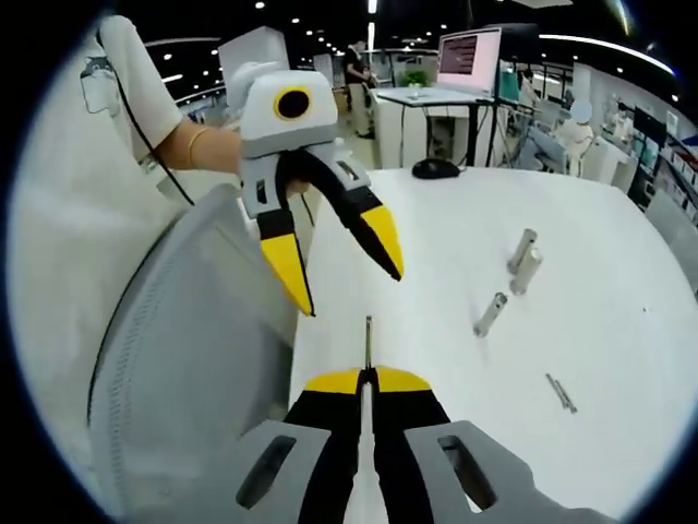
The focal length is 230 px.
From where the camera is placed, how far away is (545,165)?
4.696 feet

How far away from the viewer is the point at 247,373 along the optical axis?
23.2 centimetres

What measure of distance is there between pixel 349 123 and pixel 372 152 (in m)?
1.874

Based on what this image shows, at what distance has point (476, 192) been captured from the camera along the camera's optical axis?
41.3cm

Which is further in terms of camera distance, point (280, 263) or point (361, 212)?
point (361, 212)

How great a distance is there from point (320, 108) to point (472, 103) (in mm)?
524

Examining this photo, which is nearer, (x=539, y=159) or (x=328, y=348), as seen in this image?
(x=328, y=348)

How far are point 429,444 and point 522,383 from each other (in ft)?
0.678

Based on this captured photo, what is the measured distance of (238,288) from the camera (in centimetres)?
24.5

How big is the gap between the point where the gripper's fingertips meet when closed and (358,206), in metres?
0.101

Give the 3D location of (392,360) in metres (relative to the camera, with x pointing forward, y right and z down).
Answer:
(0.215, 0.031, 0.095)

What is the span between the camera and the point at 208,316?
203 millimetres

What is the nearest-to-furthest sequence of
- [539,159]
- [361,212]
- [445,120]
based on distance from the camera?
1. [361,212]
2. [539,159]
3. [445,120]

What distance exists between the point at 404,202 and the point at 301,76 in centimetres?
31.6

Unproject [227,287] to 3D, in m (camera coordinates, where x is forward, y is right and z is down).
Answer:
(0.231, -0.152, 0.025)

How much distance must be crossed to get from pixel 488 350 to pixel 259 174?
0.264 m

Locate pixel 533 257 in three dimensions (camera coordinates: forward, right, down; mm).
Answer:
(201, 188, -9)

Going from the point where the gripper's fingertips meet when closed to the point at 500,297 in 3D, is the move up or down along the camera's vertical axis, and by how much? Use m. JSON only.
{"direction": "up", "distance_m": 0.034}

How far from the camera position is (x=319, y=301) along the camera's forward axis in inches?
10.85

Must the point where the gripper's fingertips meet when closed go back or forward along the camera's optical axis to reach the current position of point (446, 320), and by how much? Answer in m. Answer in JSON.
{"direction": "forward", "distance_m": 0.113}

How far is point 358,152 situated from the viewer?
275.9 centimetres

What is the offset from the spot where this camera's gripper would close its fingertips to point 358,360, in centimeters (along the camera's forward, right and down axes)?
(9.4, -0.7, 3.4)

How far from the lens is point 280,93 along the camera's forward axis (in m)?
0.114

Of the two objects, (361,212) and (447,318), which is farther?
(447,318)

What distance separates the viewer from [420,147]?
177.7cm

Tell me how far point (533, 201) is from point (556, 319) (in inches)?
11.74

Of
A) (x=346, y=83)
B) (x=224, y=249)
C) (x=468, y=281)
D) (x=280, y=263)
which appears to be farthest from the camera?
(x=346, y=83)
